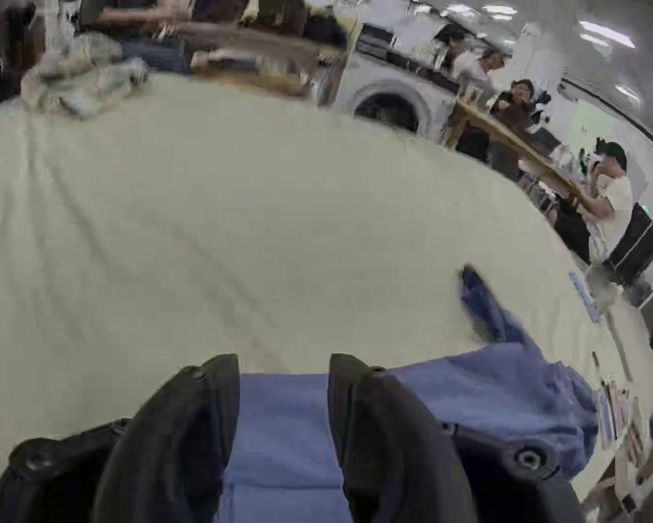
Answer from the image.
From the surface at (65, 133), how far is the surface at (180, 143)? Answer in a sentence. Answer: Measured point to point, the surface at (65, 133) and the surface at (180, 143) are 209 millimeters apart.
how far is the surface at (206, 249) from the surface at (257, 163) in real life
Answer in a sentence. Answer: In the real scene, the surface at (257, 163) and the surface at (206, 249) are separated by 185 millimeters, point to point.
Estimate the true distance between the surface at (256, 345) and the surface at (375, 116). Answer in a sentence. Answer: The distance separating the surface at (256, 345) and the surface at (375, 116) is roughly 1318 millimeters.
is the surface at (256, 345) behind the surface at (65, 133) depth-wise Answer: No.
